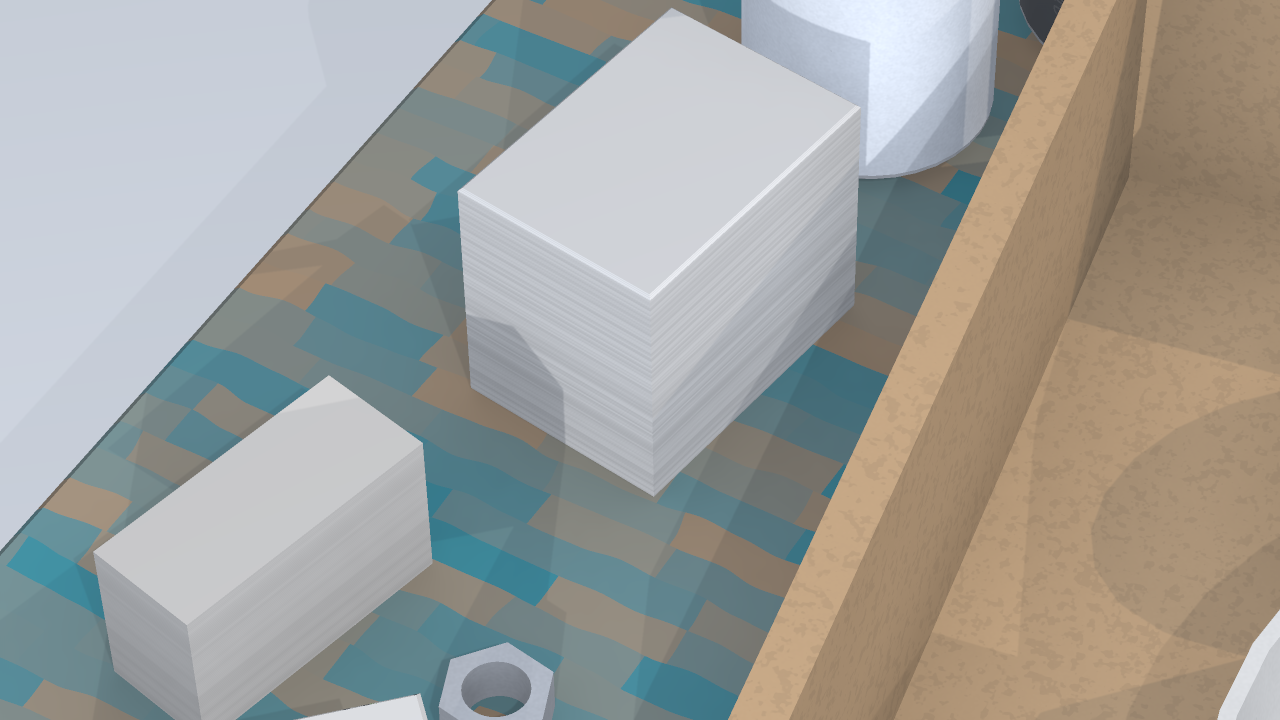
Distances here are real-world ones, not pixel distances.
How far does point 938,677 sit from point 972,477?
0.124ft

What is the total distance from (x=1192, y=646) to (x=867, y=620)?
8.8 cm

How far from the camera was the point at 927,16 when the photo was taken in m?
0.807

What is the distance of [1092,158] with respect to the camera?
79.0cm

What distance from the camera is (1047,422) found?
2.600ft

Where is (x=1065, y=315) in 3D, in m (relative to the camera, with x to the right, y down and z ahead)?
(0.085, -0.009, 0.808)

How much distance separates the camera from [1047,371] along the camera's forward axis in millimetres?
802

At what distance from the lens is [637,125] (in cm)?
77.4

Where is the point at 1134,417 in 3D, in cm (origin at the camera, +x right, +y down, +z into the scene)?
(9.7, 1.1, 79.3)

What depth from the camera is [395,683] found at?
0.755 metres

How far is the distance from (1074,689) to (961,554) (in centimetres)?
3.6

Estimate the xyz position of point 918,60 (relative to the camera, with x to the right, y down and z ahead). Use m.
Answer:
(0.056, -0.060, 0.815)

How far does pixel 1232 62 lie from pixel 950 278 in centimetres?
11.5

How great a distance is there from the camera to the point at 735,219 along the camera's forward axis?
75.7 centimetres

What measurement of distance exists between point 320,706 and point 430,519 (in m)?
0.049

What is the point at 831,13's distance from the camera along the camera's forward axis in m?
0.806

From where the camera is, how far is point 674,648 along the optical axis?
760 millimetres

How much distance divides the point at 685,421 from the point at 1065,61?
0.100 m
